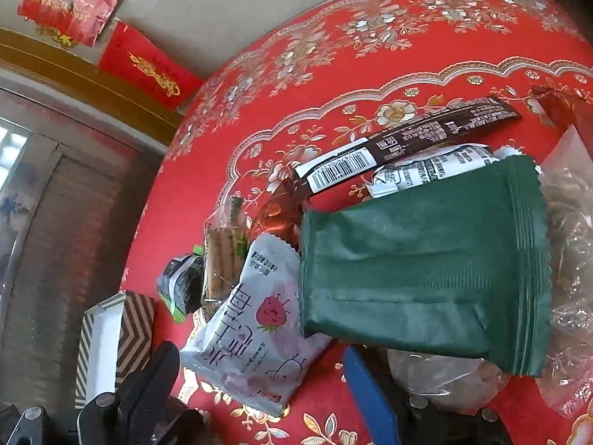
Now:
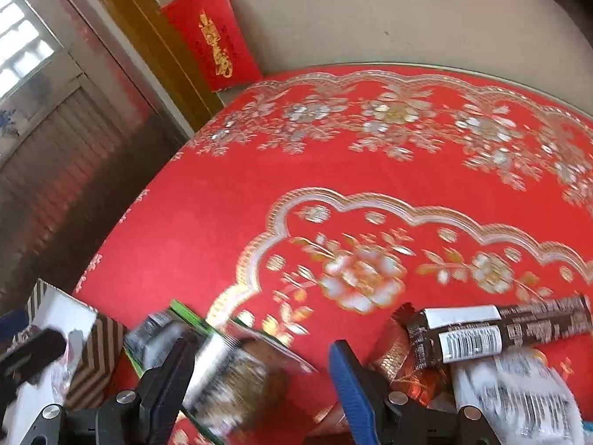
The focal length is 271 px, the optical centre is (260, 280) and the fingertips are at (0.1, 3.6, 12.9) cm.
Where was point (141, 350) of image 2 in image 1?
[167, 284]
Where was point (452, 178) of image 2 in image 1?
[346, 72]
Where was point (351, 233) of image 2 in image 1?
[280, 149]
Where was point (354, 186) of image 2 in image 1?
[276, 118]
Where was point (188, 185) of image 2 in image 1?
[172, 185]
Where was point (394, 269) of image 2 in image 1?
[313, 153]
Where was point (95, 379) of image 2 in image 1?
[138, 345]
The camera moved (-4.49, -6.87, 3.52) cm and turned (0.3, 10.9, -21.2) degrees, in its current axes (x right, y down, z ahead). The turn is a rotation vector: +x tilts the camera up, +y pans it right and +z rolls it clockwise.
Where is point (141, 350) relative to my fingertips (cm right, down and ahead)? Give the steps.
Match in image 1: (167, 284)
Lens distortion: too large to triangulate
Estimated depth ≈ 15.3 cm
Right of the camera ≈ -7.3 cm
Down from the camera ≈ 4.3 cm
Offset = (right, down, depth) - fingertips = (-7.3, 4.3, 15.3) - (0.1, 3.6, 12.9) = (-7.4, 0.7, 2.4) cm
If I closed now, would that point be between the fingertips? no
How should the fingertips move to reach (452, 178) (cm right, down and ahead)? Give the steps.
Match in image 1: (346, 72)
Lens distortion: noticeable, but triangulation still works here
Without the rotation = (346, 72) rotated by (-0.3, -10.9, 21.2) degrees = (356, 120)
Shift in x = 356 - 452 = -96 px
Pixels from centre = 356 - 260 = 96 px
Depth = (focal length * move right - pixels from centre * move ahead) / shift = (271 * (-4.49) - 96 * 3.52) / (-96) = (-1216.79 - 337.92) / (-96) = -1554.71 / (-96) = 16.2 cm
Right of the camera ≈ 15.1 cm
Down from the camera ≈ -8.0 cm
Offset = (right, down, depth) - fingertips = (15.1, -8.0, 16.2) - (0.1, 3.6, 12.9) = (15.0, -11.6, 3.3) cm
If I closed now, would that point be between the fingertips? no
